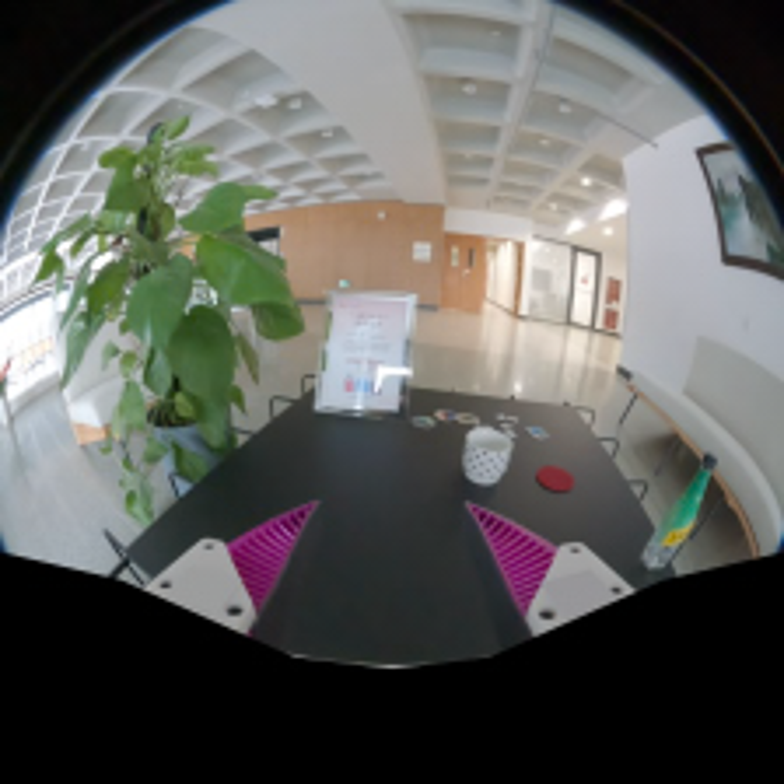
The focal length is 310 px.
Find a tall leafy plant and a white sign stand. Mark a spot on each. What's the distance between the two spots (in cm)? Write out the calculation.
Tall leafy plant: pixel (169, 281), depth: about 42.2 cm
White sign stand: pixel (365, 348), depth: about 79.9 cm
Offset in the image plane: about 35.1 cm
Depth offset = 79.9 - 42.2 = 37.7 cm
Total distance = sqrt(offset in the image plane^2 + depth offset^2) = sqrt(35.1^2 + 37.7^2) = 51.5 cm
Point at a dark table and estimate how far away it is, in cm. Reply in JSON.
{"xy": [369, 509], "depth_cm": 47.8}
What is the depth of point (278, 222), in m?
7.321
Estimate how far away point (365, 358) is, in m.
0.799
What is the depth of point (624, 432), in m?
1.645
